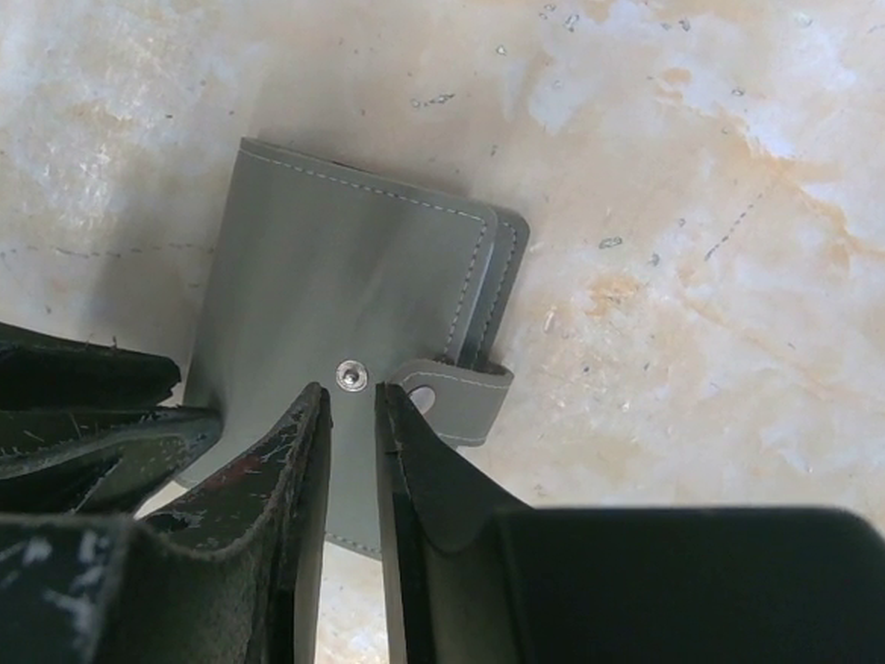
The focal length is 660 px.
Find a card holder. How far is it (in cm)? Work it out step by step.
Position in the image: (364, 270)
Opposite edges: (202, 317), (502, 400)
Span in the image = √((502 - 202)² + (400 - 317)²) = 311 px
Actual span ≈ 8.6 cm
Distance from the camera = focal length · actual span / span in the image = 660 · 8.6 / 311 = 18.3 cm
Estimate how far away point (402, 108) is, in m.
0.178
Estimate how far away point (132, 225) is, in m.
0.194
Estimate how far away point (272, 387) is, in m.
0.181
